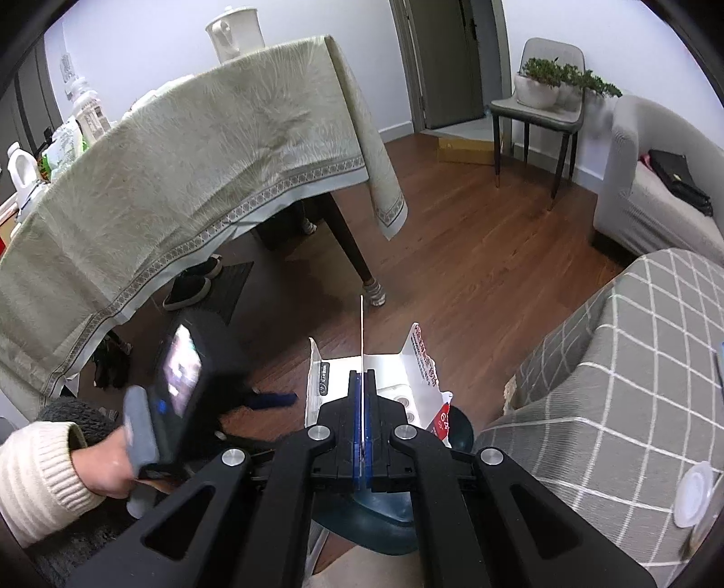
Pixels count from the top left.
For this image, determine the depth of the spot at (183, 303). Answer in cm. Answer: 103.1 cm
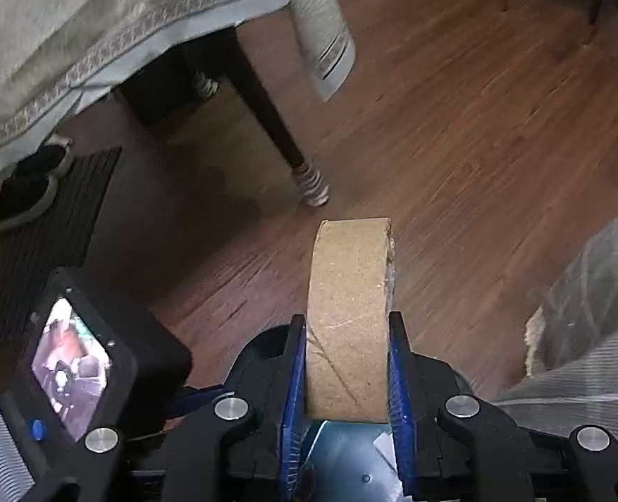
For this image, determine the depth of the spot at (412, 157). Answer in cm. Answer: 84.6 cm
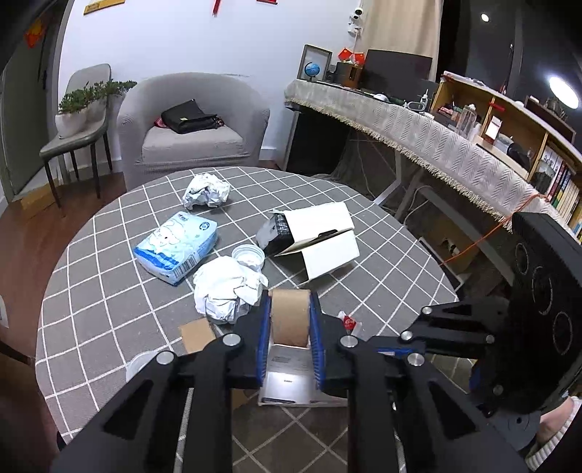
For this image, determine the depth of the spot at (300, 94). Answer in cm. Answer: 129.4 cm
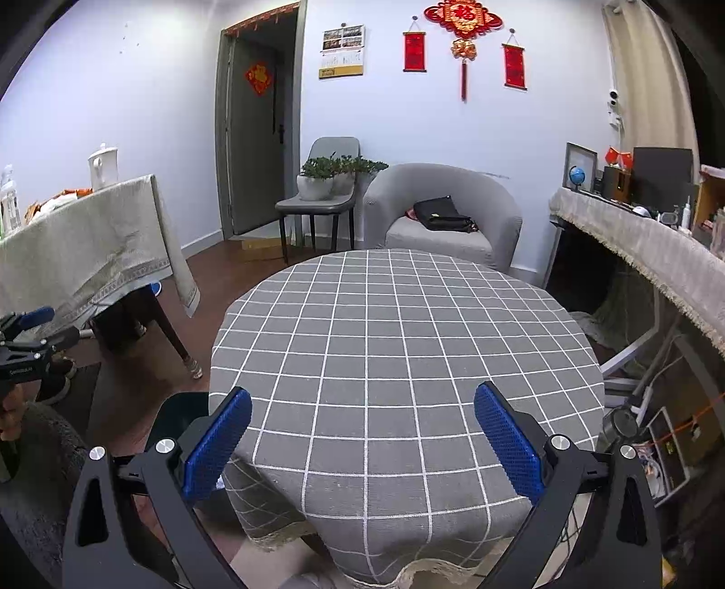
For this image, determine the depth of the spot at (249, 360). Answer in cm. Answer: 26.3 cm
